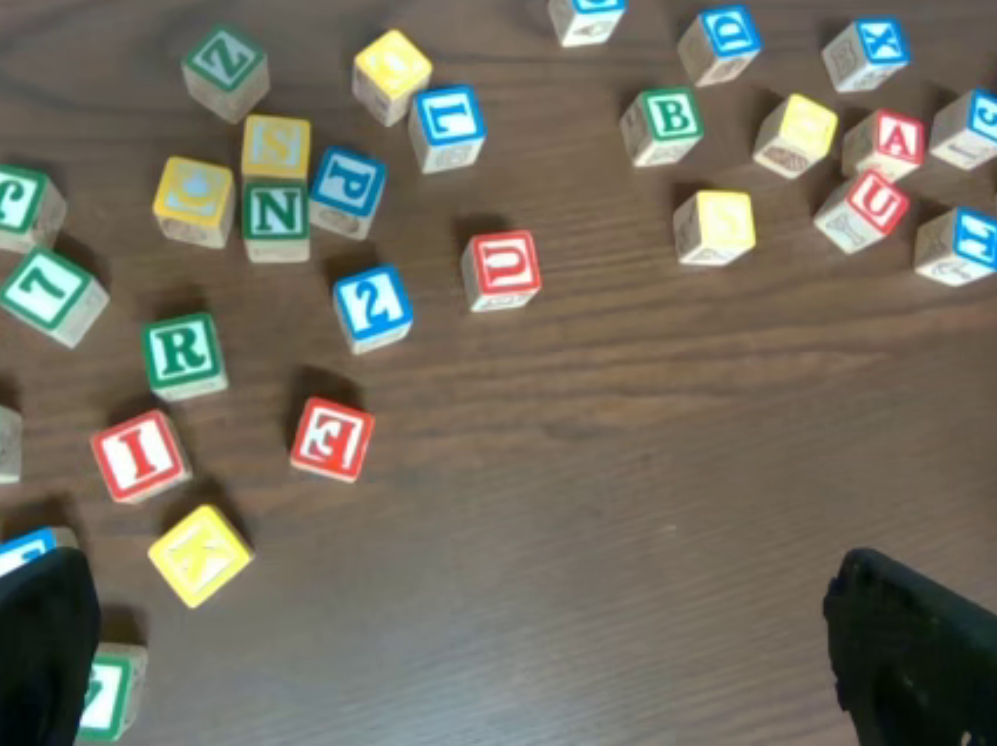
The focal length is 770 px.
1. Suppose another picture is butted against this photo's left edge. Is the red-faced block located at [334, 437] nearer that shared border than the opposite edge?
Yes.
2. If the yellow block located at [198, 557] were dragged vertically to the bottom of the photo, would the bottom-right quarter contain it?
No.
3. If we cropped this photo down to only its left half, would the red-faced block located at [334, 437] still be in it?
Yes.
